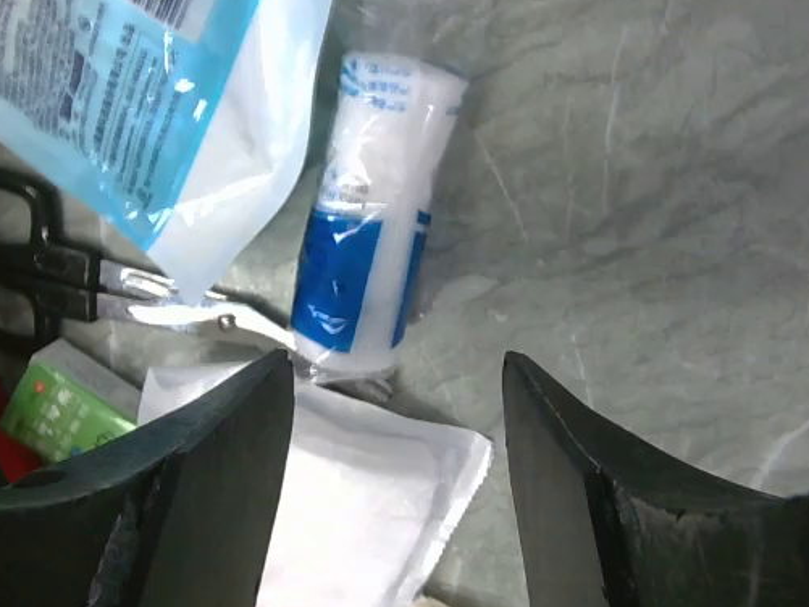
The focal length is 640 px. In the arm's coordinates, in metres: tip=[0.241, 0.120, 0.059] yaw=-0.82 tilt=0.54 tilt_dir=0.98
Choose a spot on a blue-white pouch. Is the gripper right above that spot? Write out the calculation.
Blue-white pouch: at (146, 71)
Where the gripper would land: (425, 293)
Error right in the image ≈ -0.066 m
Error up in the image ≈ 0.066 m
Image right, in the arm's axes = (cos(yaw), sin(yaw)) = (cos(-0.82), sin(-0.82)) = (0.682, -0.731)
Image up, in the arm's axes = (-sin(yaw), cos(yaw)) = (0.731, 0.682)
Move = error right · image right + error up · image up = -0.066 · (0.682, -0.731) + 0.066 · (0.731, 0.682) = (0.003, 0.093) m
Goal = tip + move = (0.241, 0.120) + (0.003, 0.093) = (0.244, 0.213) m
Distance to move = √(0.003² + 0.093²) = 0.093 m
Lined up (within 0.02 m)? 0.093 ≥ 0.02, so no
